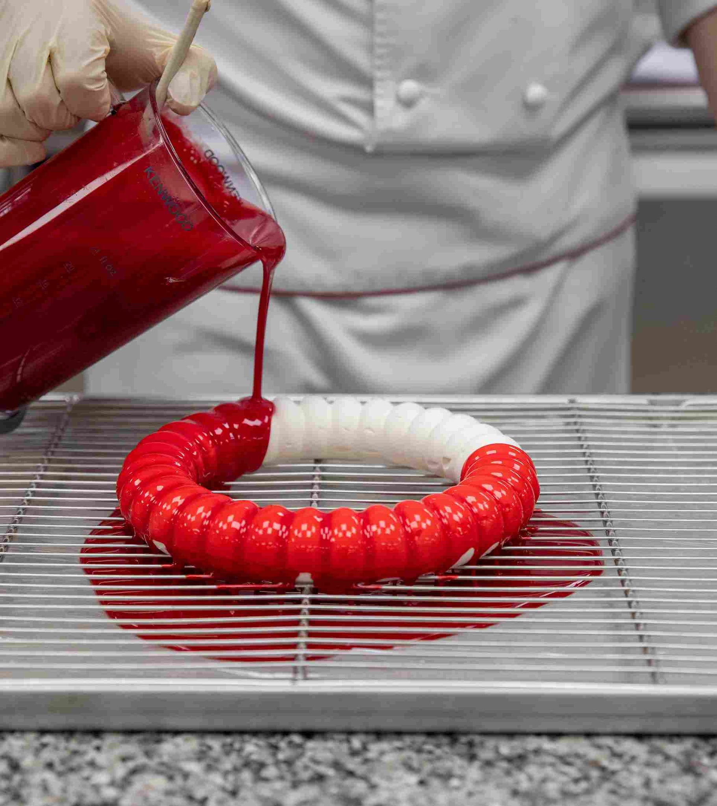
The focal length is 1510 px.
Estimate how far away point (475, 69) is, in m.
0.994
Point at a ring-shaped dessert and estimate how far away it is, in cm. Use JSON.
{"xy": [310, 529], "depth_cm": 69.2}
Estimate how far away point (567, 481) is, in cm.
80.3
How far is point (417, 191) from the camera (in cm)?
102.1
